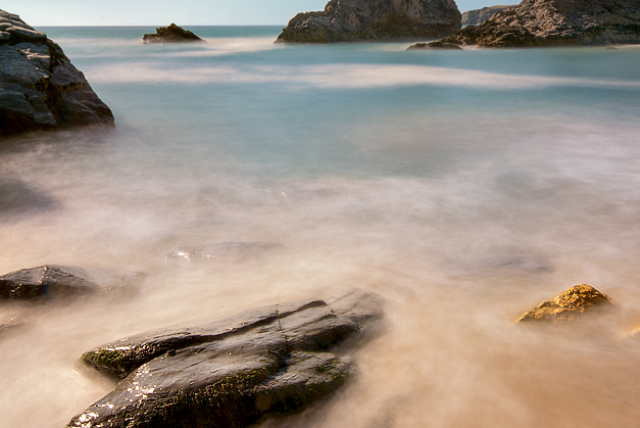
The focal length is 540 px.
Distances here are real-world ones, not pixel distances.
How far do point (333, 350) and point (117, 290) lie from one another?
1479mm

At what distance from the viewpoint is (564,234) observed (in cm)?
474

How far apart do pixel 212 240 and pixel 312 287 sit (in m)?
1.19

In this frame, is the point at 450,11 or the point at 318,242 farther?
the point at 450,11

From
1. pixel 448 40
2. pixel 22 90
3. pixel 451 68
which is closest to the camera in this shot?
pixel 22 90

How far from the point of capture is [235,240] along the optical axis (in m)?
4.38

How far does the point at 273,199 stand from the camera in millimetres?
5455

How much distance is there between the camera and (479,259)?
13.6 feet

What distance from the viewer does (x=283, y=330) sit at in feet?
9.00

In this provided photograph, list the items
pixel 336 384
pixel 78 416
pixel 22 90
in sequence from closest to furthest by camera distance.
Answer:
pixel 78 416 < pixel 336 384 < pixel 22 90

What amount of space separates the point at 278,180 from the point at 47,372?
3.88 metres

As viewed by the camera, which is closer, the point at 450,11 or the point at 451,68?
the point at 451,68

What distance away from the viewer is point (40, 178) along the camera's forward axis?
569 cm

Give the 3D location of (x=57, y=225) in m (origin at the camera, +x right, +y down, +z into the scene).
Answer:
(-2.29, 0.10, 4.47)

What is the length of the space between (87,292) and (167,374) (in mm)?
1217

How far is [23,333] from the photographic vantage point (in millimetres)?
2816

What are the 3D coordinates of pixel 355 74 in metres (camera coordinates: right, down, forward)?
(1.26, -5.20, 20.21)

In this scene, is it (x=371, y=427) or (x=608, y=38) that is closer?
(x=371, y=427)

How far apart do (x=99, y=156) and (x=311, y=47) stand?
36721 mm

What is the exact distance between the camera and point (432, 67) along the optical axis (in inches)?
901

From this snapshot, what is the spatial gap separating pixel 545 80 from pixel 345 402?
17.4m

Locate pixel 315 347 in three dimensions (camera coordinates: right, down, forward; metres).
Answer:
(-0.03, 0.65, 2.73)

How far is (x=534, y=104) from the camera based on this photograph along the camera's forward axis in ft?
41.2
